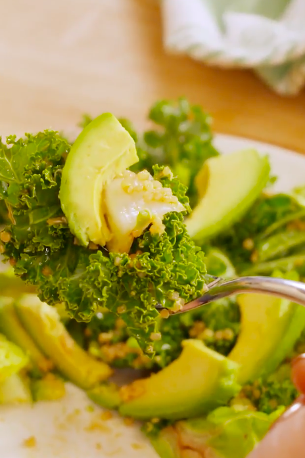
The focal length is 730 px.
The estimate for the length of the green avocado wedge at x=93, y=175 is 50 mm.
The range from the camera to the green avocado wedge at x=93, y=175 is 279 mm.
